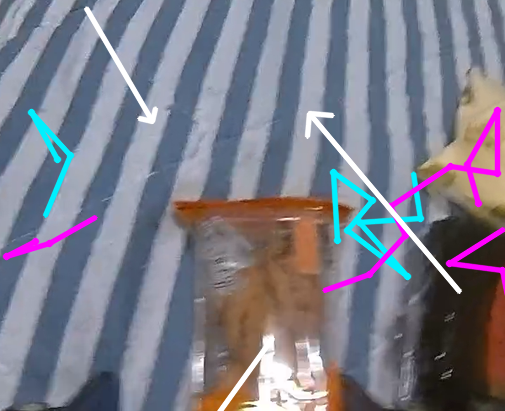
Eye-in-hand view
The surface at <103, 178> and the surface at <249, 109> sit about 70 mm from each other.
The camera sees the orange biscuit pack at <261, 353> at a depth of 138 mm.
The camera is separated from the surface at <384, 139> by 229 mm.
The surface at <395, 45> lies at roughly 270 mm from the camera.
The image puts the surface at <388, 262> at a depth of 196 mm.
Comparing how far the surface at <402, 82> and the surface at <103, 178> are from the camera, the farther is the surface at <402, 82>.
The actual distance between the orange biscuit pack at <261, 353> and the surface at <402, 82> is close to 173 mm.
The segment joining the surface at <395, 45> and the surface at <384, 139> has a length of 73 mm.
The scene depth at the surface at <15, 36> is 218 mm.
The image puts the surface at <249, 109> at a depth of 222 mm.
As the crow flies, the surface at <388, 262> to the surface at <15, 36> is 192 mm.
